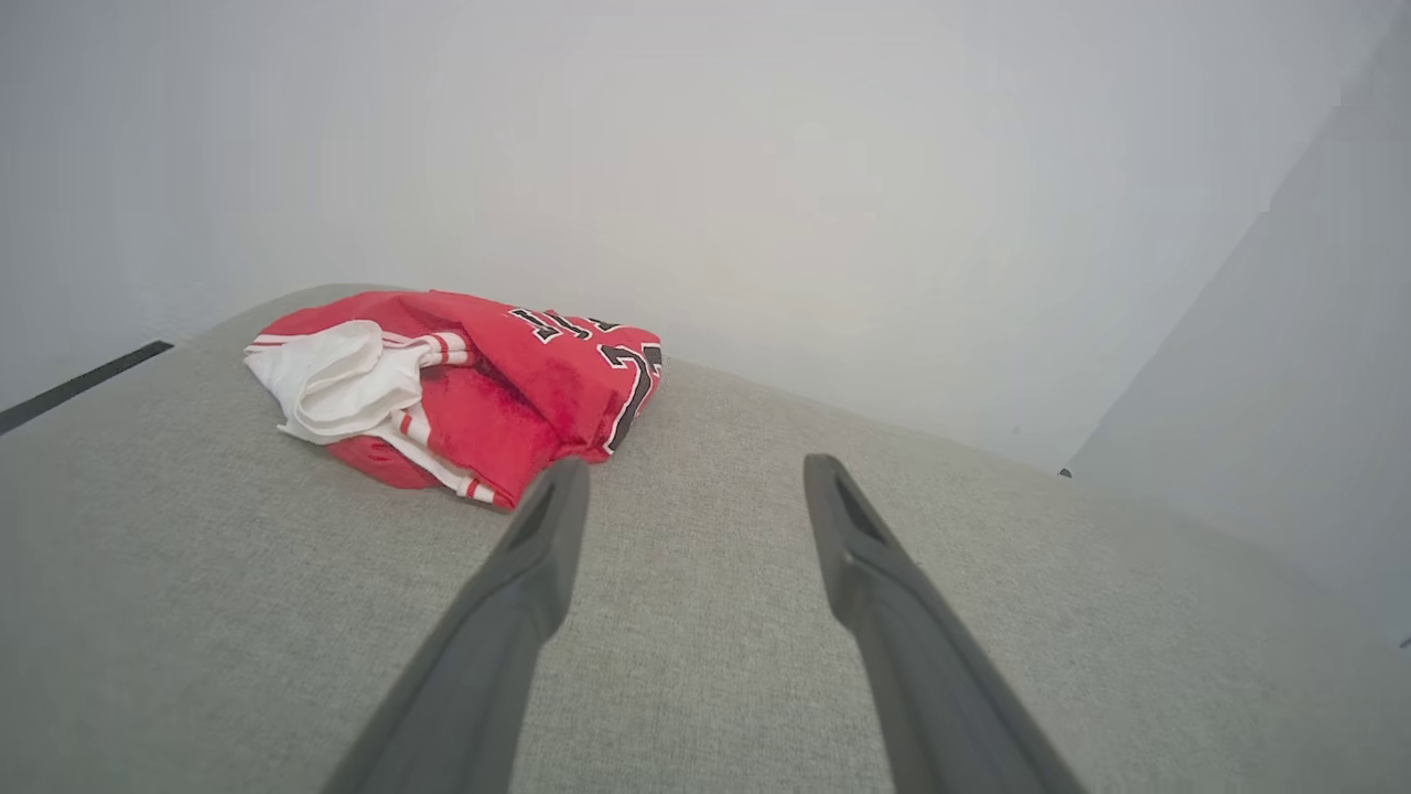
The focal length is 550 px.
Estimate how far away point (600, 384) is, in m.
0.30
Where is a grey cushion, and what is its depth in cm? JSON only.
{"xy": [233, 580], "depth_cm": 21.2}
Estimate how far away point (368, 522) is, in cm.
25.0
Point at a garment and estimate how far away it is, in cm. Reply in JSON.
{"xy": [453, 387], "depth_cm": 29.0}
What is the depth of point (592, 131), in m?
0.62
